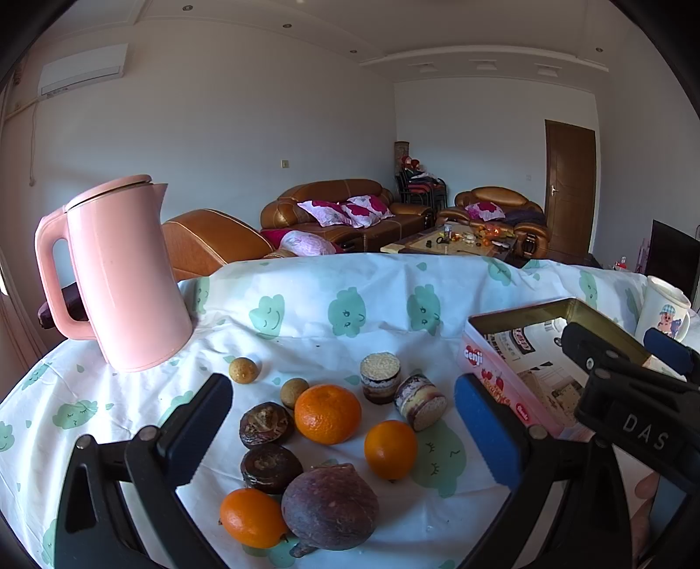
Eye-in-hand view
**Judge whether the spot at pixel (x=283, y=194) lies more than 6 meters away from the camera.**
No.

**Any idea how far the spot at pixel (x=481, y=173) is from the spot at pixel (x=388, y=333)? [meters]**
4.356 meters.

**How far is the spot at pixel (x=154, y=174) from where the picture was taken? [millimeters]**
1594 millimeters.

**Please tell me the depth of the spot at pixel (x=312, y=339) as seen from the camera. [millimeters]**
295 millimeters.

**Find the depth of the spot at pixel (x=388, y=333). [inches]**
10.8 inches.

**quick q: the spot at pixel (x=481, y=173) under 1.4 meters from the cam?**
No.

